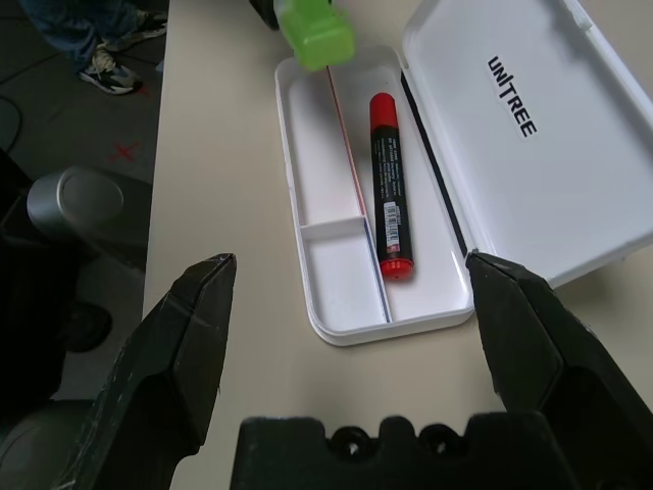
Check whether the red marker located at (388,195) measures more than 3.6 cm from side to side. Write 1 for yes and 0 for no.
0
